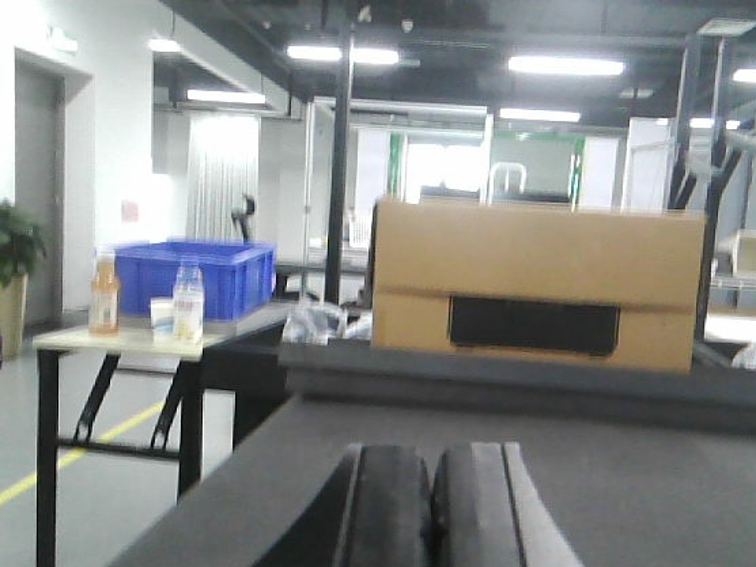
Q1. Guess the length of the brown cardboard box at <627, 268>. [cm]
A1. Roughly 46 cm

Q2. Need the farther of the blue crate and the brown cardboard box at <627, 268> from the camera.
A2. The blue crate

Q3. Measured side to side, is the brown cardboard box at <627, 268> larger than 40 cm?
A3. No

